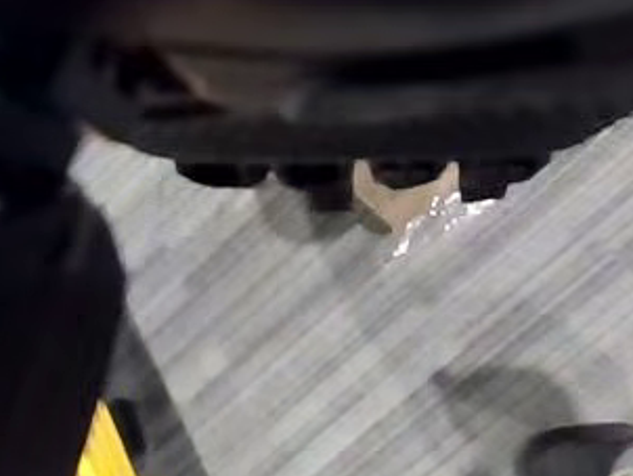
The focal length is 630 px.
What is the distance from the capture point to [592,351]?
1.872 ft

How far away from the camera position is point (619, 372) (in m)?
0.56

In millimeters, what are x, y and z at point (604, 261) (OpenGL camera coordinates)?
(261, -23, -587)

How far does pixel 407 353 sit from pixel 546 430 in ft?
0.47

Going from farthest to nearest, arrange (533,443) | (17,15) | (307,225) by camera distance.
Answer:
(307,225), (533,443), (17,15)

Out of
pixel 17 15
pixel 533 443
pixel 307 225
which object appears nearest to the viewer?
pixel 17 15

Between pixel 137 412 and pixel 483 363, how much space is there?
0.40 metres

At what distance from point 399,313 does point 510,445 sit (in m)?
0.16

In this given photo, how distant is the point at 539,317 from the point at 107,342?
0.58 metres

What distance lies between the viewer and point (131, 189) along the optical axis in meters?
0.82

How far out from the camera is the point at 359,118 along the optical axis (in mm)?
61

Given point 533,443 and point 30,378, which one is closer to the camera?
point 30,378

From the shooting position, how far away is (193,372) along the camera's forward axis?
0.72m

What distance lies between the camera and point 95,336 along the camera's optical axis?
0.194 feet

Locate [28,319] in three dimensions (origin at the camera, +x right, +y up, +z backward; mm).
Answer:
(-23, -7, -50)

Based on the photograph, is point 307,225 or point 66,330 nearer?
point 66,330

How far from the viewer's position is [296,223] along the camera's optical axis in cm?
71.5

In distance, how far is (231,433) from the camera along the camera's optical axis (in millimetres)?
681

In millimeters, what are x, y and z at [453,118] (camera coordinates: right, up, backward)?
(13, 11, -64)

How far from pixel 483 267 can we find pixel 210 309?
30.8 cm

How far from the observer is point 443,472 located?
587 millimetres

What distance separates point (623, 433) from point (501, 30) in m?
0.56

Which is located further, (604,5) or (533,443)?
(533,443)
